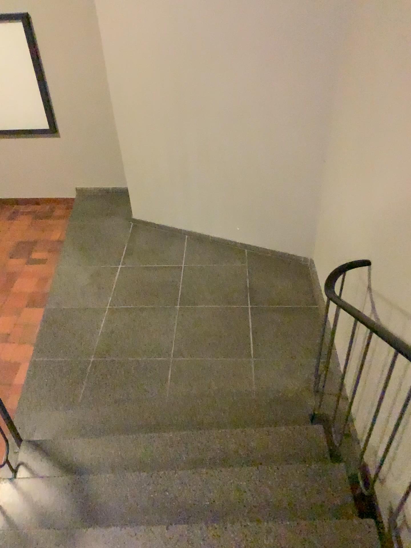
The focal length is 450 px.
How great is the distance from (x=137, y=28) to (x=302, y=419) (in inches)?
119

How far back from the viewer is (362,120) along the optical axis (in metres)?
2.49

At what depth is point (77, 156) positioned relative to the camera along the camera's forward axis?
497 cm

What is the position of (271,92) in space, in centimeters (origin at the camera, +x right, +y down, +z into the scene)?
(49, -128, 331)

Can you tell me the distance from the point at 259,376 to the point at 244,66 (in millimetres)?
2213

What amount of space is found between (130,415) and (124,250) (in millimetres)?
1922

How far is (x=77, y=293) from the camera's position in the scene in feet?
12.6

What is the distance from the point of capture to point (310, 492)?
200 cm

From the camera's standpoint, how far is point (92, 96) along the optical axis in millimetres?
4570

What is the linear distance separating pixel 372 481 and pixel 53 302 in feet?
9.15

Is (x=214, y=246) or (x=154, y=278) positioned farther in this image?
(x=214, y=246)

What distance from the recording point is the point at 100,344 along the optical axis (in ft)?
11.2

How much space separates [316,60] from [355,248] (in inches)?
53.4

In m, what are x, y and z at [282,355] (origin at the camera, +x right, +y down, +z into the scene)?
(0.56, 0.62, 3.25)

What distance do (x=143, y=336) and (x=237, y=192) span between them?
1.48 m

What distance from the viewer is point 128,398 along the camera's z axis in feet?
9.63

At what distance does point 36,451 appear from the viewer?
2.38 meters

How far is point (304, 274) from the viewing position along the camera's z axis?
3930 mm

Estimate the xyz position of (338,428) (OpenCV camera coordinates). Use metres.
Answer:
(0.79, 0.95, 2.69)

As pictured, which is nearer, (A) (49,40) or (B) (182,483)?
(B) (182,483)

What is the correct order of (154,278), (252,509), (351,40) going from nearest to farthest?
(252,509) → (351,40) → (154,278)

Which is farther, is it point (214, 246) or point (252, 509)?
point (214, 246)

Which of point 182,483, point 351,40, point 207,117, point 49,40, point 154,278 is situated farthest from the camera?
point 49,40
